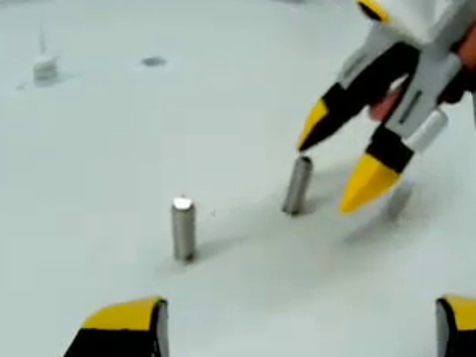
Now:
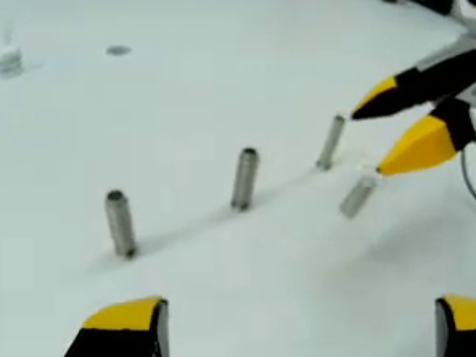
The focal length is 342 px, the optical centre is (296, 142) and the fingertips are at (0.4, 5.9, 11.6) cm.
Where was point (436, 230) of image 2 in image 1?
[465, 232]
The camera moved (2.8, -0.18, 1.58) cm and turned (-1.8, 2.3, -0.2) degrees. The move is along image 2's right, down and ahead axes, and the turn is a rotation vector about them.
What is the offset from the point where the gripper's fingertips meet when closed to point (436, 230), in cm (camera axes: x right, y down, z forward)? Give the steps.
In image 1: (465, 232)
Lens distortion: too large to triangulate
Depth ≈ 30.4 cm
Right of the camera ≈ 13.5 cm
Down from the camera ≈ 8.5 cm
Offset = (right, down, depth) - fingertips = (13.5, 8.5, 30.4) - (0.4, 5.9, 11.6) = (13.1, 2.6, 18.8) cm
Between the fingers? no
